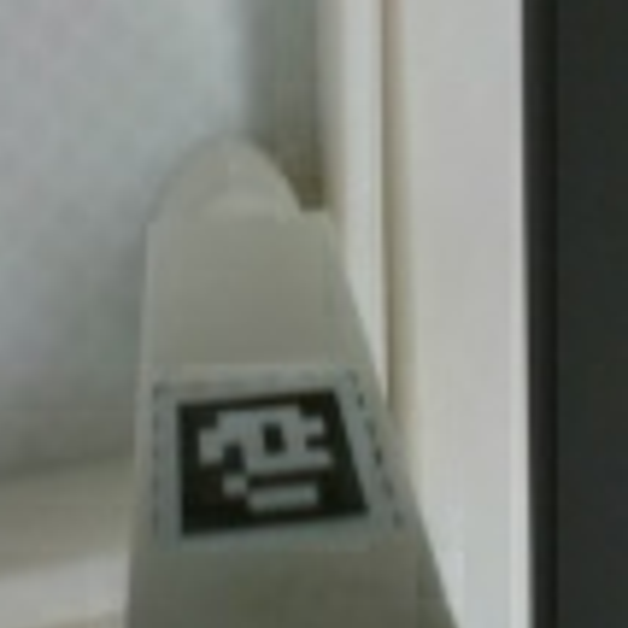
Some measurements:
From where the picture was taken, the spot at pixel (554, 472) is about 0.212 metres away.
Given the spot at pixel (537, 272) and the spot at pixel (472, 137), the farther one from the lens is the spot at pixel (537, 272).
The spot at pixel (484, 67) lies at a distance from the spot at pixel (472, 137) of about 0.007 metres.
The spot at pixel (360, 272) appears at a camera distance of 0.165 metres.
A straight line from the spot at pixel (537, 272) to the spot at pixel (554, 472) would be 0.027 metres long.
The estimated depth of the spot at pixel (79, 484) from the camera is 0.183 metres.
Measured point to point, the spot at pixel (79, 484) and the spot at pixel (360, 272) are 0.063 metres apart.
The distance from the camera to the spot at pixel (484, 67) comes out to 0.163 metres.
